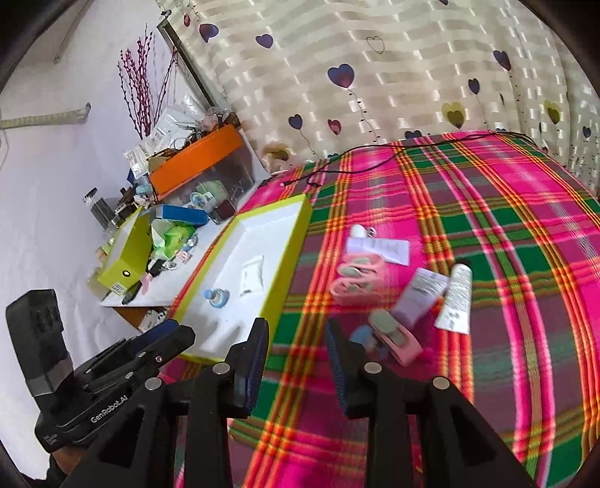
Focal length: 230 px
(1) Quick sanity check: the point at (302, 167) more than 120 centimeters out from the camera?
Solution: No.
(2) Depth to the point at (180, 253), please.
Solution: 52.4 centimeters.
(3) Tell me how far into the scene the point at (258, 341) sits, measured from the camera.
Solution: Roughly 9.9 centimeters.
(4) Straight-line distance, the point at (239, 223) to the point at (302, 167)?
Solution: Looks like 29.6 centimeters.
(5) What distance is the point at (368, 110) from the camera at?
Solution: Looks like 46.1 centimeters.
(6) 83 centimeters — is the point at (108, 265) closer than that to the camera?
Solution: Yes.
